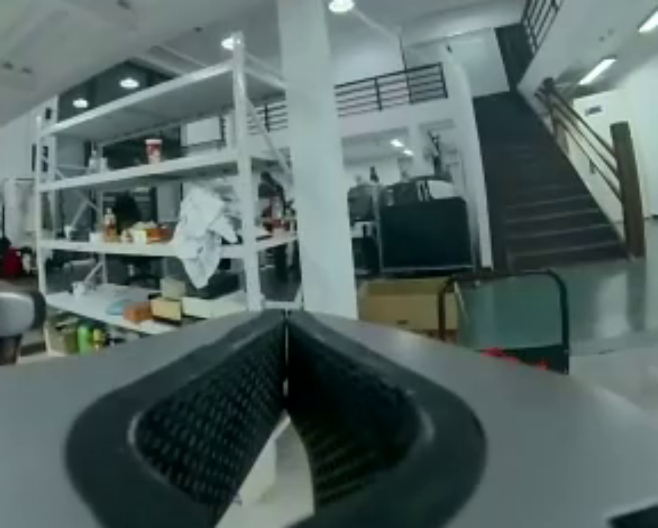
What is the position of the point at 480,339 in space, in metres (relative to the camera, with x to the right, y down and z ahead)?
(0.955, 0.511, 2.246)

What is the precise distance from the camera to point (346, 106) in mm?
7711

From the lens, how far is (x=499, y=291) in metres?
2.974

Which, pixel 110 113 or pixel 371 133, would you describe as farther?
pixel 371 133

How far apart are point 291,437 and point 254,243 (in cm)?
105.6

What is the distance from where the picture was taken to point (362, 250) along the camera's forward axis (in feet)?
13.349

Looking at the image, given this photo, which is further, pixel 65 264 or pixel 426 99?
pixel 426 99

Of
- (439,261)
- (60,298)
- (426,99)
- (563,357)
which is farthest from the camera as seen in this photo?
(426,99)

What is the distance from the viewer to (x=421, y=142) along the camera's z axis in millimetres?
7085

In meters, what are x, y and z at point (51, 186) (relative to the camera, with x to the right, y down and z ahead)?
(-1.965, -0.416, 1.994)

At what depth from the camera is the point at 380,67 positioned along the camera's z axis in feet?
23.933

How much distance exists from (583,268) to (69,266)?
6.880 meters

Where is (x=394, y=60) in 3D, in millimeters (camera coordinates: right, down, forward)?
(1671, -4673, 7176)

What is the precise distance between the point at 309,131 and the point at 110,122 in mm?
1357

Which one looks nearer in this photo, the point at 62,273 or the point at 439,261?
the point at 439,261

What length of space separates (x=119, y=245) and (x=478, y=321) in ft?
7.828

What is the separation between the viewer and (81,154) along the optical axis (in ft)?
17.164

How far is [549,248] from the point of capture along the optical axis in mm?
3493

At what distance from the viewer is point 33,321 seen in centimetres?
17.4

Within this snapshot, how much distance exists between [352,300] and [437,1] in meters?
6.958

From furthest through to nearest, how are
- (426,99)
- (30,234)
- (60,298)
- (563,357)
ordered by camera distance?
(426,99)
(30,234)
(60,298)
(563,357)

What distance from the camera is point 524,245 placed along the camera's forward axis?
363.5cm

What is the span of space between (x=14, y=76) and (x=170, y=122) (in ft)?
8.792
